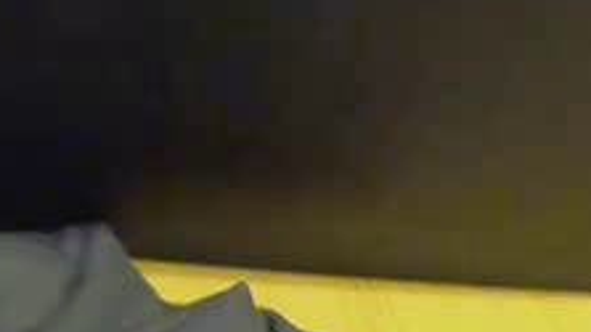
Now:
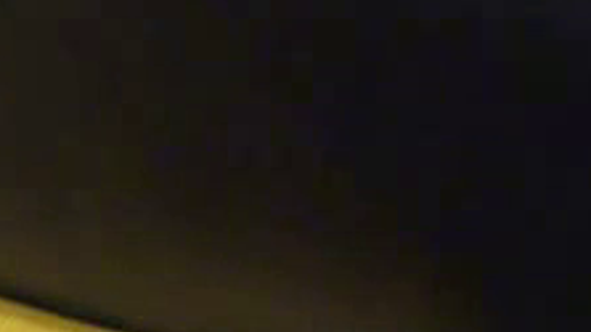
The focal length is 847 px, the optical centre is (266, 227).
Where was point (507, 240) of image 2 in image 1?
out of view
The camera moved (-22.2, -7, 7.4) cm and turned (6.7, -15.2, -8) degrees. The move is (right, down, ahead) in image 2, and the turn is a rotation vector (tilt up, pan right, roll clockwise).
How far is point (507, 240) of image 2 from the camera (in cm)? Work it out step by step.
Match in image 1: out of view, so can't triangulate
Depth by eye: about 25.7 cm
